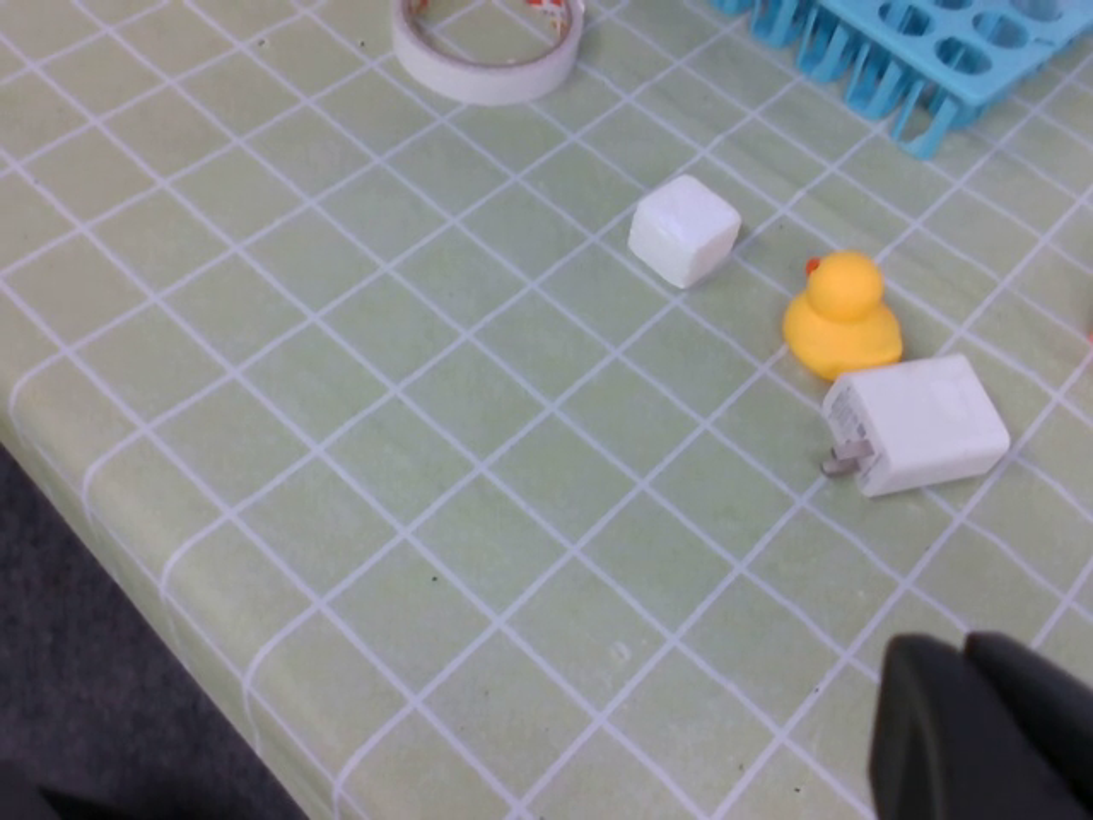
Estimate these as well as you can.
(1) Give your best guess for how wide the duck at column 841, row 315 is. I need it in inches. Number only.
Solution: 1.6
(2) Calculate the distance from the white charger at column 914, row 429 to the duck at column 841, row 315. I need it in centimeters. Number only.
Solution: 5.8
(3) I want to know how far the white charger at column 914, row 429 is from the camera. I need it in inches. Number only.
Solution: 15.7
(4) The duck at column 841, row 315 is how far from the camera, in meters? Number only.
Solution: 0.426
